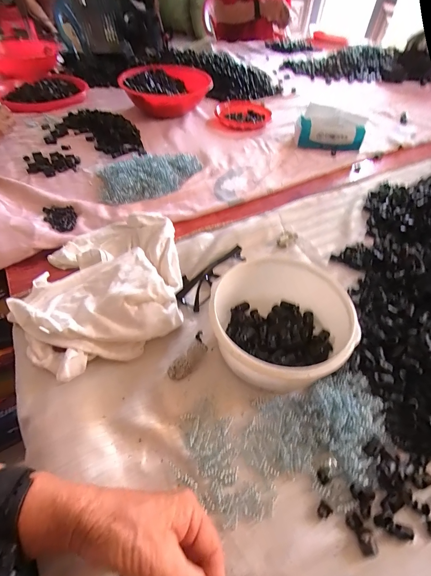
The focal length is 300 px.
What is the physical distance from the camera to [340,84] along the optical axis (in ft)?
3.611

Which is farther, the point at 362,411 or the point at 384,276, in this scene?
the point at 384,276

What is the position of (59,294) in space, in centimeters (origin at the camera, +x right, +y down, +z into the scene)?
(-22.3, 0.9, 42.6)

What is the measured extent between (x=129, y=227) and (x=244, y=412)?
1.197 feet

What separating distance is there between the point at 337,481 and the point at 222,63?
4.143 feet

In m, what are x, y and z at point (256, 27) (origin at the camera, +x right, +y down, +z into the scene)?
(0.202, -1.273, 1.462)

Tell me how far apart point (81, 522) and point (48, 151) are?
0.870 meters

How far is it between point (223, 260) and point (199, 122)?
60.8cm

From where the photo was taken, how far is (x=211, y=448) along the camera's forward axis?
307 millimetres

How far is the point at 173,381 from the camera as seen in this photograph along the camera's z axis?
0.354m

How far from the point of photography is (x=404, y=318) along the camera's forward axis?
378 millimetres

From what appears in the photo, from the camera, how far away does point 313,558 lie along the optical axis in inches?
10.10

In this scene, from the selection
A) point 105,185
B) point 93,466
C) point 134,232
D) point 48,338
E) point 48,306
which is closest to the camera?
point 93,466

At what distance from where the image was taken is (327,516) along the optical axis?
27.5cm

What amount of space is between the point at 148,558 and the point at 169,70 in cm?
125.5

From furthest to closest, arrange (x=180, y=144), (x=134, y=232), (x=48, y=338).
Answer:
(x=180, y=144)
(x=134, y=232)
(x=48, y=338)

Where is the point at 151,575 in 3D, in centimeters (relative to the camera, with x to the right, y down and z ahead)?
(-4.2, 18.6, 19.4)

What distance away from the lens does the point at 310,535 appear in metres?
0.267

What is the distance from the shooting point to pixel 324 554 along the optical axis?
0.850ft

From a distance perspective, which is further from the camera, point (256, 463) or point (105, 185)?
point (105, 185)

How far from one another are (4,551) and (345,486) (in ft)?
0.934

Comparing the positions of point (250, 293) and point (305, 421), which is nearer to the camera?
point (305, 421)

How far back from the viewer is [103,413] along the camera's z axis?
334 millimetres
